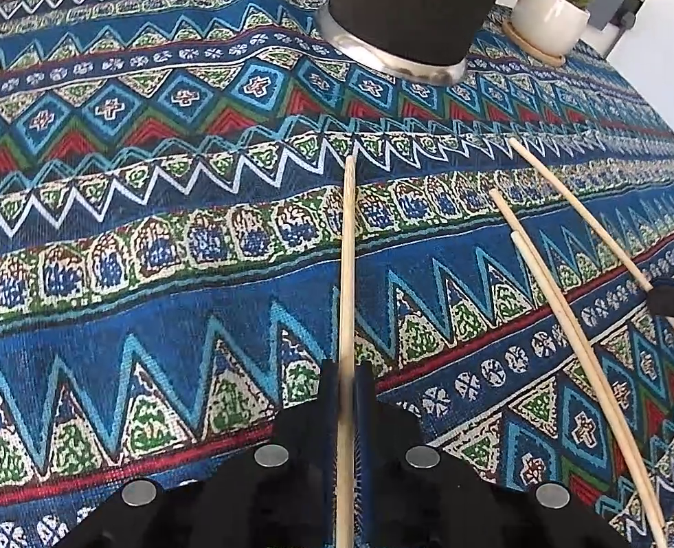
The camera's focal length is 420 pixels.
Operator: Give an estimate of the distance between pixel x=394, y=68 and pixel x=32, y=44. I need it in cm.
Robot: Estimated: 23.1 cm.
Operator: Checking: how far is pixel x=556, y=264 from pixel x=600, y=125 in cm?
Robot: ~23.6 cm
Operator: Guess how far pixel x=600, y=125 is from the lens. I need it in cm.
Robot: I'd say 32.9 cm.
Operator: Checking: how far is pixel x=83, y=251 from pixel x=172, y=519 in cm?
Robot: That's roughly 10.1 cm.
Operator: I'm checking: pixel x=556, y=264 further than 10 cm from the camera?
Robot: Yes
